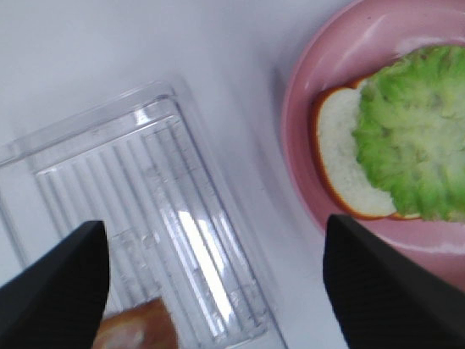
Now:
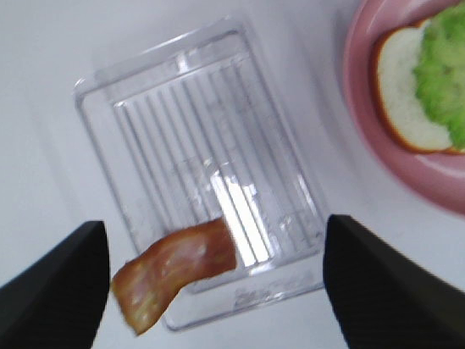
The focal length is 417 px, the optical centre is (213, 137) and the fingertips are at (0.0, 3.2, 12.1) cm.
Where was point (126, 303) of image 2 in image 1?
out of view
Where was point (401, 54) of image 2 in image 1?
[339, 116]
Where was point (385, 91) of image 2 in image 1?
[326, 155]
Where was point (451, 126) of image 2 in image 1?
[394, 192]
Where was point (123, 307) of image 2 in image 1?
out of view
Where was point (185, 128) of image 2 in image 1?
[118, 197]
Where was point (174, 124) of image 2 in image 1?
[106, 193]
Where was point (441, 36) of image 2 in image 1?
[379, 96]
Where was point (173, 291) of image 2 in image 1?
out of view
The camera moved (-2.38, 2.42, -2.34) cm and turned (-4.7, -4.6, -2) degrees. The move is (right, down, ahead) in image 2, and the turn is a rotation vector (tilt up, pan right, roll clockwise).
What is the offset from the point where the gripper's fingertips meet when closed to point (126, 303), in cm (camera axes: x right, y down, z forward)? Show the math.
Match in image 1: out of view, so can't triangulate
Depth by eye ≈ 26.5 cm
Right of the camera ≈ -5.5 cm
Down from the camera ≈ 10.4 cm
From the fingertips = (right, down, depth) - fingertips = (-5.5, 10.4, 26.5) - (0.0, 3.2, 12.1) = (-5.5, 7.2, 14.4) cm
Between the fingers? no
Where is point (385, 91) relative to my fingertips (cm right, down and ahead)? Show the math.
Match in image 1: (326, 155)
Lens distortion: small
With the camera's turn undone = (326, 155) rotated by (4.7, 4.6, 2) degrees = (363, 125)
Shift in y = 125 - 91 = 34 px
Pixels from centre = 125 - 137 = -12 px
Depth = (focal length × move down - pixels from centre × move ahead) / shift = (417 × 2.42 - (-12) × (-2.34)) / 34 = (1009.14 - 28.08) / 34 = 981.06 / 34 = 28.9 cm
Right of the camera = (x - centre x) × depth / focal length = (385 - 213) × 28.9 / 417 = 11.9 cm
Down from the camera = (y - centre y) × depth / focal length = (91 - 137) × 28.9 / 417 = -3.2 cm
From the fingertips = (right, down, depth) - fingertips = (11.9, -3.2, 28.9) - (0.0, 3.2, 12.1) = (11.9, -6.4, 16.8) cm
Between the fingers? no
